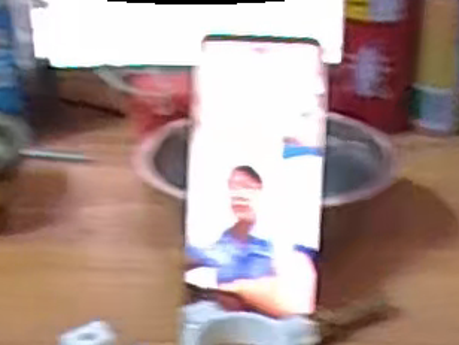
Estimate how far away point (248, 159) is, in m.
0.485
